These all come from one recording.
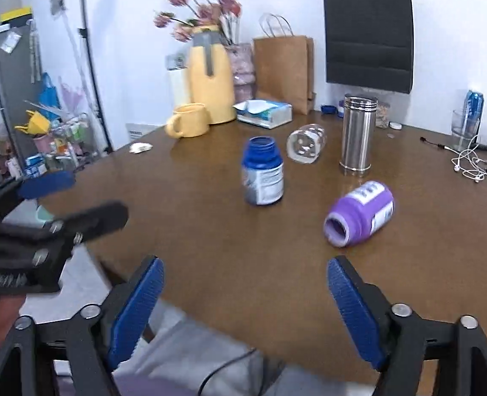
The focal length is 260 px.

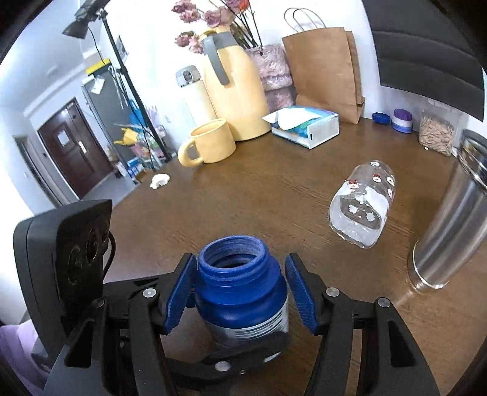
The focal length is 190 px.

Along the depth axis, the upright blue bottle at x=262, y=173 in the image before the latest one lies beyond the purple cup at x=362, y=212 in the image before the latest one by 8.5cm.
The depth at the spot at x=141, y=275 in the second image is 23.6cm.
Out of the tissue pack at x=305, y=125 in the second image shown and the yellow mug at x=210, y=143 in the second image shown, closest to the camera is the tissue pack.
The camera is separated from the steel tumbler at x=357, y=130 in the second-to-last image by 41.1cm.
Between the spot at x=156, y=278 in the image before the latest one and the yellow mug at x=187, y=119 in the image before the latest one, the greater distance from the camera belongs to the yellow mug at x=187, y=119 in the image before the latest one.
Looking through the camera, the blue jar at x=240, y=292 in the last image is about 9.1cm away.
